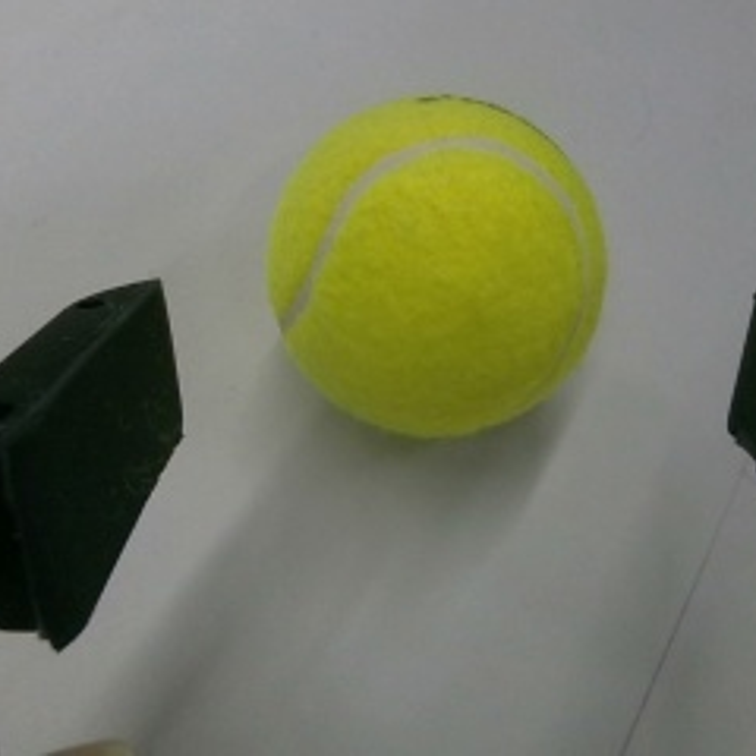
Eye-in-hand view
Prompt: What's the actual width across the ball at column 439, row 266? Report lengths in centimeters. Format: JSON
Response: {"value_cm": 6.2}

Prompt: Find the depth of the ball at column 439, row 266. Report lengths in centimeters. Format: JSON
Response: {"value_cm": 10.9}

